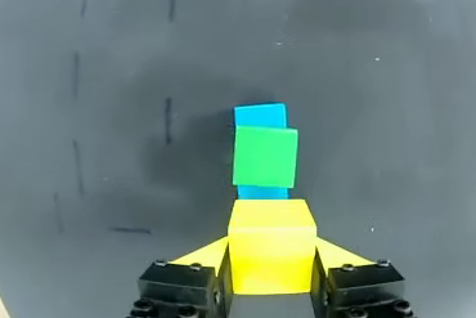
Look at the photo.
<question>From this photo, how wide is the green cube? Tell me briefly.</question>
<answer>About 1.2 inches, judging by the image.</answer>
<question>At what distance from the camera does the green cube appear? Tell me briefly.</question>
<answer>5.2 inches.</answer>
